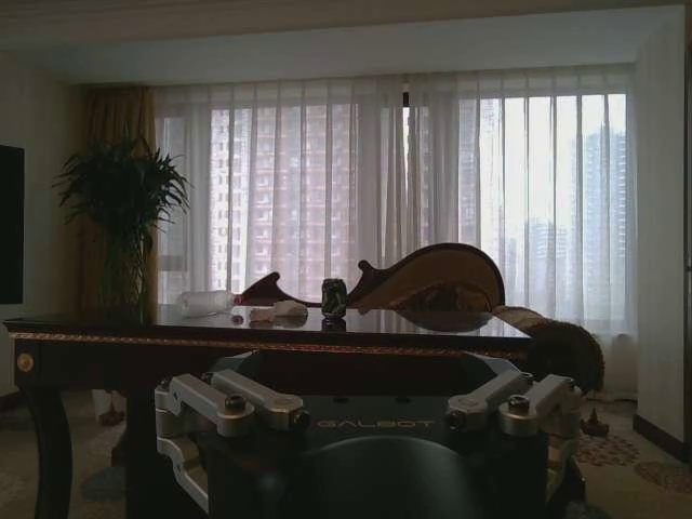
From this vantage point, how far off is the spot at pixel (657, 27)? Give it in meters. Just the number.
2.23
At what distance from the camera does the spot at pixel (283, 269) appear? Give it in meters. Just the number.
3.17
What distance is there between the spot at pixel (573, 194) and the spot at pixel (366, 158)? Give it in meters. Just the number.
1.48
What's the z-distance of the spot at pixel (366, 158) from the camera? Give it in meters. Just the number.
3.11
